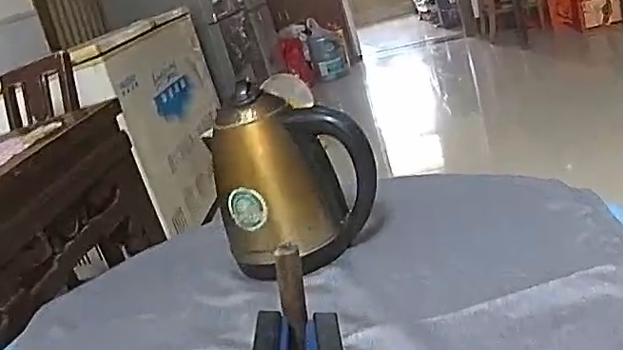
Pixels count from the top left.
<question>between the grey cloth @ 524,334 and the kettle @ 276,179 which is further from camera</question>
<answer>kettle</answer>
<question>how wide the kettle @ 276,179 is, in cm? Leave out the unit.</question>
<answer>19.4</answer>
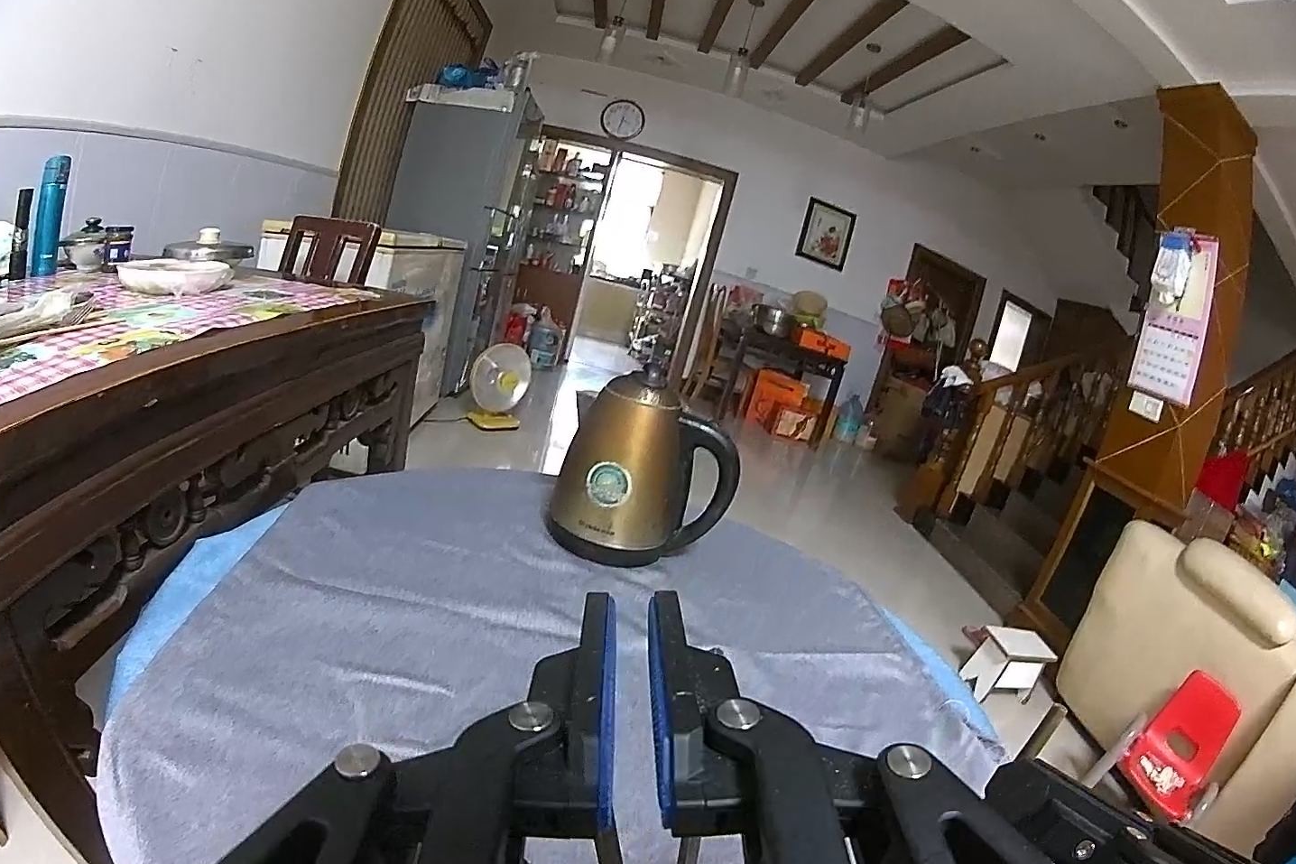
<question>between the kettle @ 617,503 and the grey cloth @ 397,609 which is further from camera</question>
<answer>kettle</answer>
